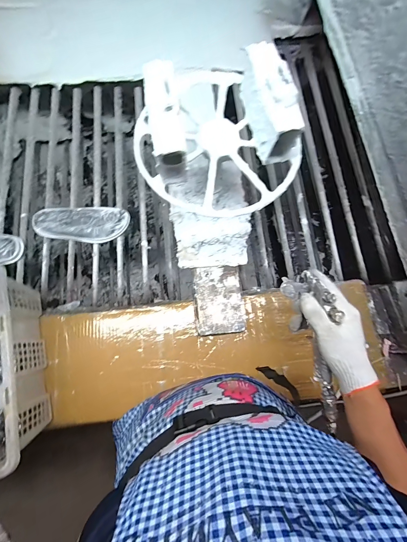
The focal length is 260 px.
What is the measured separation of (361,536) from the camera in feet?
0.579

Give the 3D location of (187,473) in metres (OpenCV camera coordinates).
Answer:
(-0.015, 0.186, 0.239)

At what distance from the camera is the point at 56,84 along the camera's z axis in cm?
81.9

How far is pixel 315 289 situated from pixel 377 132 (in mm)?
451

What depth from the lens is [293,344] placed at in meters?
0.602

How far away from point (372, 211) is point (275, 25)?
69.4cm

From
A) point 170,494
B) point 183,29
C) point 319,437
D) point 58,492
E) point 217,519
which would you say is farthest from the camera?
point 58,492

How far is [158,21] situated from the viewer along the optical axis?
0.834 m

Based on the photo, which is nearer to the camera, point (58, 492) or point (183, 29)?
point (183, 29)

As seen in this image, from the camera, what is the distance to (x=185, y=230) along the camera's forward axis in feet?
2.024

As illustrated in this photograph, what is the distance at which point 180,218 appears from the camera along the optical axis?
0.620m

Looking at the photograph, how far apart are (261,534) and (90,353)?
0.518 m

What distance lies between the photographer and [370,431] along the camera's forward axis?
0.350m

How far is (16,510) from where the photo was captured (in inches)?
41.72

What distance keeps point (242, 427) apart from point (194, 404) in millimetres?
92

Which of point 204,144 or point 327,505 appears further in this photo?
point 204,144

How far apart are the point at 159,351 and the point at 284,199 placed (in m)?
0.856

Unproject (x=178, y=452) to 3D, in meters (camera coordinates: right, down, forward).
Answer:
(-0.026, 0.189, 0.270)

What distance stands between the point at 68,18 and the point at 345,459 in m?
1.279

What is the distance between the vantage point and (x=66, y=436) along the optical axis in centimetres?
126.8

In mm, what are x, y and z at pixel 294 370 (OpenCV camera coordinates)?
(209, 229, 596)

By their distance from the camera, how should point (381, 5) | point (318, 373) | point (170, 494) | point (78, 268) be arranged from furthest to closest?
point (78, 268)
point (381, 5)
point (318, 373)
point (170, 494)

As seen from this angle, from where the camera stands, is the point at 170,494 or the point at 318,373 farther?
the point at 318,373
